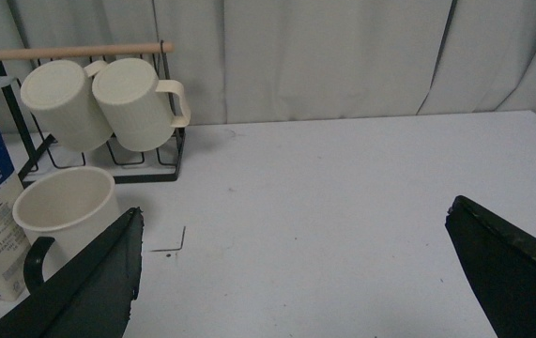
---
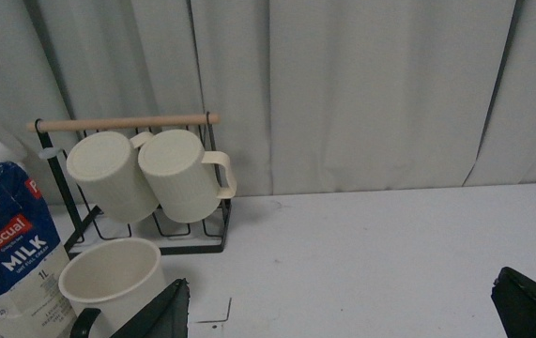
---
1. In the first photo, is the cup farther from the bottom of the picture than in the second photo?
yes
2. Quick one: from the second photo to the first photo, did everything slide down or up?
up
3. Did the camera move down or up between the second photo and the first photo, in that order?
down
